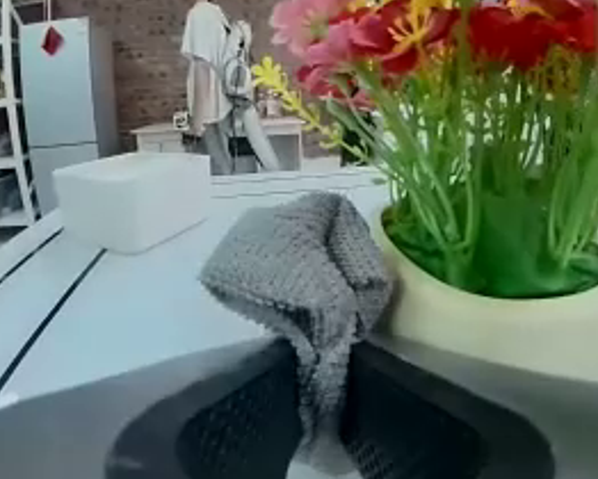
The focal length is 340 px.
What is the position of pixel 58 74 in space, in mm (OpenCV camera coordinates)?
(-1692, -1064, 1933)

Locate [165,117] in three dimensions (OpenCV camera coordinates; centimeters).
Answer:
(-117.9, -102.9, 276.9)

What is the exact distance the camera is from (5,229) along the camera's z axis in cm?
240.2

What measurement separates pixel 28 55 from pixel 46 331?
269.5 cm

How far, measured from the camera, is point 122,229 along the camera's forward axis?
303 millimetres

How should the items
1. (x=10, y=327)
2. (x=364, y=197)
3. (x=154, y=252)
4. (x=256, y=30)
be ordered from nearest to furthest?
(x=10, y=327), (x=154, y=252), (x=364, y=197), (x=256, y=30)

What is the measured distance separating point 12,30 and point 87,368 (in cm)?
300.3

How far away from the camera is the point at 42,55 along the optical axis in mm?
1855

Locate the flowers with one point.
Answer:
(539, 21)

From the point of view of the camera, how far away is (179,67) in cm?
261.1

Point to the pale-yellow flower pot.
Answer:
(516, 320)

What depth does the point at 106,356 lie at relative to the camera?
0.631ft

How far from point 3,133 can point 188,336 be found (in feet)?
10.66

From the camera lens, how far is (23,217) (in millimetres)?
2301

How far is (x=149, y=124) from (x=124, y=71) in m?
0.51

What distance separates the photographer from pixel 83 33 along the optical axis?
1.86 m

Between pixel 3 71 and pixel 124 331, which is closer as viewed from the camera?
pixel 124 331

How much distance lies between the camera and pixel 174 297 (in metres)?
0.25

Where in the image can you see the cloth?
(306, 274)
